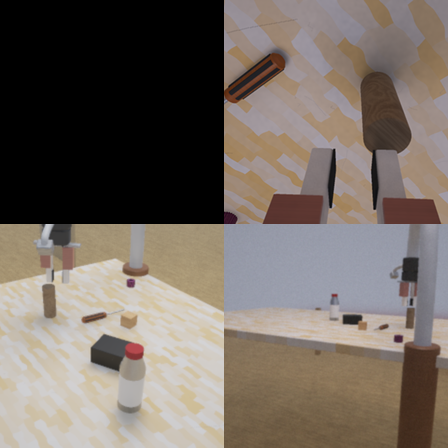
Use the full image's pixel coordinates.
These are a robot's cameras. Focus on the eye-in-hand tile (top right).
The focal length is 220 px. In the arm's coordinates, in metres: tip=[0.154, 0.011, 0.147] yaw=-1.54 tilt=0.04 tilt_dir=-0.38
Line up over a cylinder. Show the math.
Cylinder: pixel (382, 115)
Where the gripper would land: (354, 96)
Error right in the image ≈ 0.018 m
Error up in the image ≈ 0.026 m, after correcting for the viewing angle (in raw pixels, the point is below the landing spot)
Image right, in the arm's axes = (cos(yaw), sin(yaw)) = (cos(-1.54), sin(-1.54)) = (0.031, -1.000)
Image up, in the arm's axes = (-sin(yaw), cos(yaw)) = (1.000, 0.031)
Move = error right · image right + error up · image up = 0.018 · (0.031, -1.000) + 0.026 · (1.000, 0.031) = (0.027, -0.017) m
New position = tip + move = (0.154, 0.011) + (0.027, -0.017) = (0.181, -0.006) m
Length of the move = √(0.027² + (-0.017)²) = 0.032 m
Already lined up (within 0.02 m)? 0.032 ≥ 0.02, so no
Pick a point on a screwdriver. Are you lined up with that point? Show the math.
Screwdriver: pixel (251, 80)
Where the gripper would land: (354, 96)
Error right in the image ≈ -0.092 m
Error up in the image ≈ 0.022 m
Image right, in the arm's axes = (cos(yaw), sin(yaw)) = (cos(-1.54), sin(-1.54)) = (0.031, -1.000)
Image up, in the arm's axes = (-sin(yaw), cos(yaw)) = (1.000, 0.031)
Move = error right · image right + error up · image up = -0.092 · (0.031, -1.000) + 0.022 · (1.000, 0.031) = (0.019, 0.093) m
New position = tip + move = (0.154, 0.011) + (0.019, 0.093) = (0.173, 0.104) m
Length of the move = √(0.019² + 0.093²) = 0.095 m
Lined up (within 0.02 m)? 0.095 ≥ 0.02, so no
